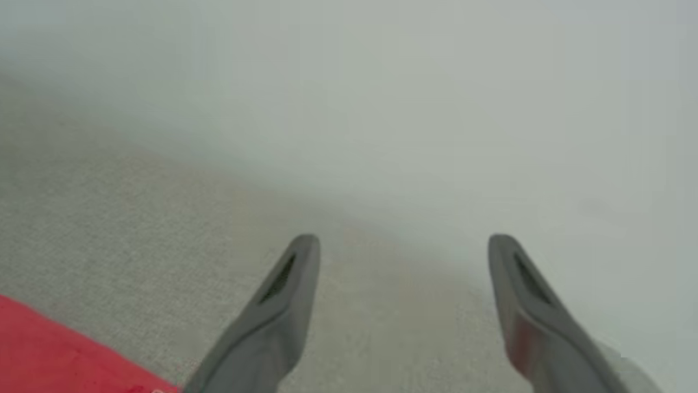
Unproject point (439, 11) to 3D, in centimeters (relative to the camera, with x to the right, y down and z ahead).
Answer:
(9.0, -18.4, 42.8)

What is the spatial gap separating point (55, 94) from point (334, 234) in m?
0.49

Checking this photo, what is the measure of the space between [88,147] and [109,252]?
155mm

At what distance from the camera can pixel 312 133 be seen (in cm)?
54.3

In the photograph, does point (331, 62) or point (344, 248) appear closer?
point (344, 248)

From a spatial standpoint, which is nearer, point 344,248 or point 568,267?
point 344,248

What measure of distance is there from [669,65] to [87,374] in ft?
1.71

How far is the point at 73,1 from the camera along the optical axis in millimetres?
562

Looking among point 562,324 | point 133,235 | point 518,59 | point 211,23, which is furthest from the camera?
point 211,23

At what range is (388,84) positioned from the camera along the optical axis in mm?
482

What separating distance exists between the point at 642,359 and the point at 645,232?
0.22 m

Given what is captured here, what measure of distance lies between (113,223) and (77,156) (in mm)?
105

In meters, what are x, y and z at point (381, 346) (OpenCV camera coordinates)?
(0.025, 0.113, 0.314)

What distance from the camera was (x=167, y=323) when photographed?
0.28 m

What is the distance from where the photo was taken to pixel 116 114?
0.63 meters

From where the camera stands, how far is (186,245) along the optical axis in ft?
1.14

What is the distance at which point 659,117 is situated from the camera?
0.40 meters

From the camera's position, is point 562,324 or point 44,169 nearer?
point 562,324

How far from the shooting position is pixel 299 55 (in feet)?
1.64

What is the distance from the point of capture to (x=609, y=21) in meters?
0.38

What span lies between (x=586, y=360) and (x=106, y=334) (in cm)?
28.0

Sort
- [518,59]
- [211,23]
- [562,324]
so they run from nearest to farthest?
[562,324] < [518,59] < [211,23]

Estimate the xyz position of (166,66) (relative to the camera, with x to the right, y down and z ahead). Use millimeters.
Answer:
(-224, -161, 564)
